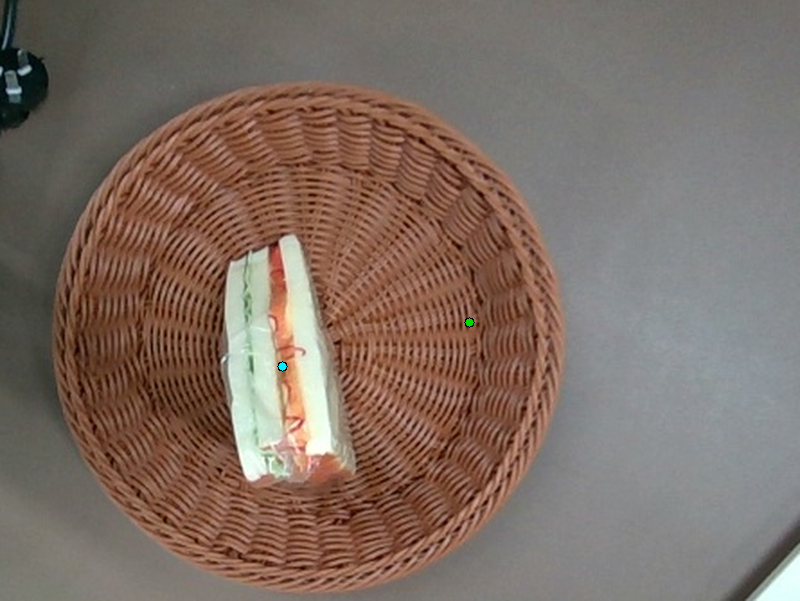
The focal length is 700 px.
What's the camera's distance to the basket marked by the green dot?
0.429 m.
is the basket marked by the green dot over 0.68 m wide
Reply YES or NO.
NO.
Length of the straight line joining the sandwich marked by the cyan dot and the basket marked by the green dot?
0.134 m.
